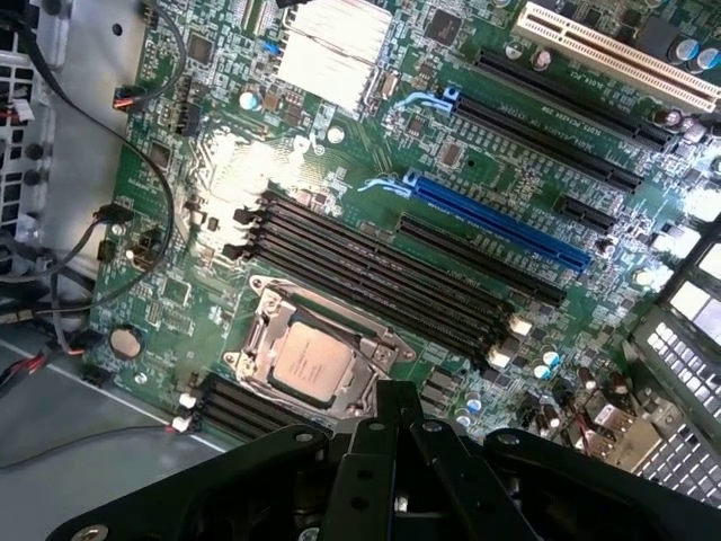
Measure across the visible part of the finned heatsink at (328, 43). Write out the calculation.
Physical size ≈ 4.2 cm
Endpoints: (288, 26), (374, 63)
Size in the image = √((374 − 288)² + (63 − 26)²) = 94 px
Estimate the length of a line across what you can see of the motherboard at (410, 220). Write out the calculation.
Physical size ≈ 29.9 cm
Endpoints: (132, 220), (712, 220)
Size in the image = 712 − 132 = 580 px
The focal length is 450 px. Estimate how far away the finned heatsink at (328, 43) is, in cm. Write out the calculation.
Depth = focal length × physical size / size in the image = 450 × 4.2 / 94 = 20.1 cm
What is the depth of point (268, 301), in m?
0.251
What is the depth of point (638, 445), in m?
0.215
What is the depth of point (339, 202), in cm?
23.0
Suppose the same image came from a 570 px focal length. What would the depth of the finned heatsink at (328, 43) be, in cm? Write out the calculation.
Depth = focal length × physical size / size in the image = 570 × 4.2 / 94 = 25.5 cm
